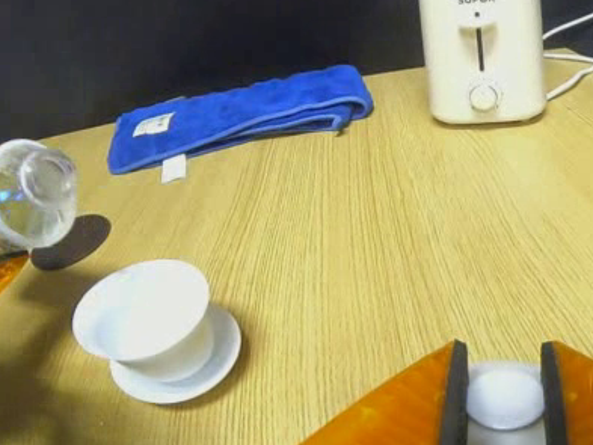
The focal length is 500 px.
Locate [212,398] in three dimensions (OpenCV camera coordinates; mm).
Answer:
(-56, 110, 253)

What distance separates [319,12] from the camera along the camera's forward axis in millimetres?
653

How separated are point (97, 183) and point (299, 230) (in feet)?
1.082

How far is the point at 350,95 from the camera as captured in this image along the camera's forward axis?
60.5 centimetres

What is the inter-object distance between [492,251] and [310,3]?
52.4cm

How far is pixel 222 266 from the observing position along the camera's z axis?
0.373 m

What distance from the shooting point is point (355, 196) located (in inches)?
16.69

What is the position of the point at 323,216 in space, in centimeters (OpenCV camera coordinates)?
(2.3, -0.6, 40.4)

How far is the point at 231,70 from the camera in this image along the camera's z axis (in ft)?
2.394

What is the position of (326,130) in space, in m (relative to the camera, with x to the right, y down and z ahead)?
(0.035, -0.126, 0.582)

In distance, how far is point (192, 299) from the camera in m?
0.252

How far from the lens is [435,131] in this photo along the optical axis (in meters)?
0.507

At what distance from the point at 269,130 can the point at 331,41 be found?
216 millimetres

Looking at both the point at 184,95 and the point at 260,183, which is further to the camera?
the point at 184,95

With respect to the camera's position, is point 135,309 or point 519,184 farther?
point 519,184

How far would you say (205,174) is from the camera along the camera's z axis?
541 mm

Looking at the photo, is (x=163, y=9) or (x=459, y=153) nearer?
(x=459, y=153)

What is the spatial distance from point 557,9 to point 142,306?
721 millimetres

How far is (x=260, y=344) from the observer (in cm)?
28.5

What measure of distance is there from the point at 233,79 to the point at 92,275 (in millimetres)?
461

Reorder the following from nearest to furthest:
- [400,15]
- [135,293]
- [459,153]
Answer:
[135,293], [459,153], [400,15]

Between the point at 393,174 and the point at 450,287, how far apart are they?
7.31 inches

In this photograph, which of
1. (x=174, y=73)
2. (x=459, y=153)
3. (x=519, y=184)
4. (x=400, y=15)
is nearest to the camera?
(x=519, y=184)
